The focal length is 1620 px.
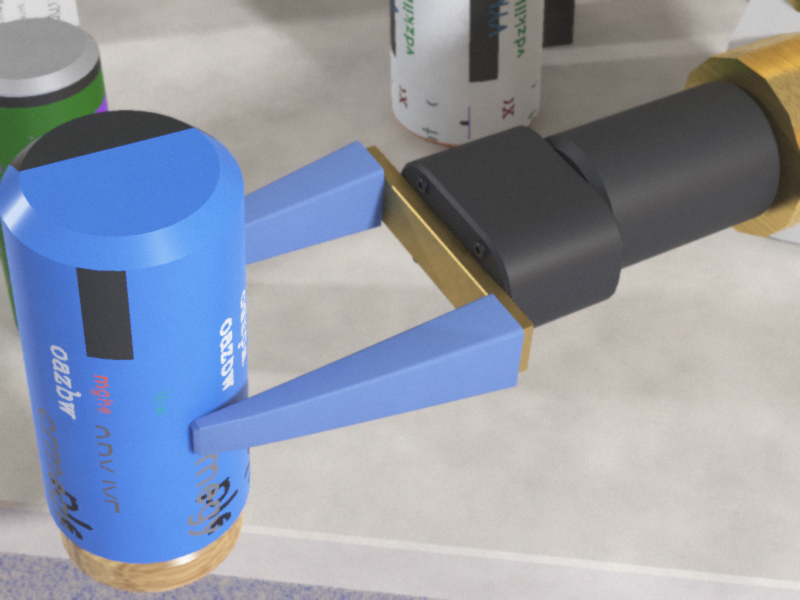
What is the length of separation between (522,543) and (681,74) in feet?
1.101

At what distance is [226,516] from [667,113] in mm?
193

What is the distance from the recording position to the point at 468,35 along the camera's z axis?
74.5 centimetres

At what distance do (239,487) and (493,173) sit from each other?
0.126 m

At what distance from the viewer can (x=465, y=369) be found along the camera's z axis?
1.547 ft

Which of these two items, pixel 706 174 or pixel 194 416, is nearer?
pixel 194 416

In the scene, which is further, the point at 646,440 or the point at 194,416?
the point at 646,440

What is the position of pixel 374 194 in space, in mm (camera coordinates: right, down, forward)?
(-8, -34, 525)

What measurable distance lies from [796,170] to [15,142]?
0.286 metres

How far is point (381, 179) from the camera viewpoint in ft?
1.713

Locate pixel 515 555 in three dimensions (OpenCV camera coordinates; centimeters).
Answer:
(4.2, 9.3, 59.1)

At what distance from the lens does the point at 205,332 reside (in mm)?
429

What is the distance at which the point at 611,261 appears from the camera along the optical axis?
19.77 inches

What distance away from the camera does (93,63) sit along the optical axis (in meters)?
0.610

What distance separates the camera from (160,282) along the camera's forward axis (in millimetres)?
407

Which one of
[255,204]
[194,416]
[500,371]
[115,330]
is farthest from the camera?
[255,204]

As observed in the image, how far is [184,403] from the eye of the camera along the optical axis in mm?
442

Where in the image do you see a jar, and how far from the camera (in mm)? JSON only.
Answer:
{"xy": [132, 338], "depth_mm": 418}
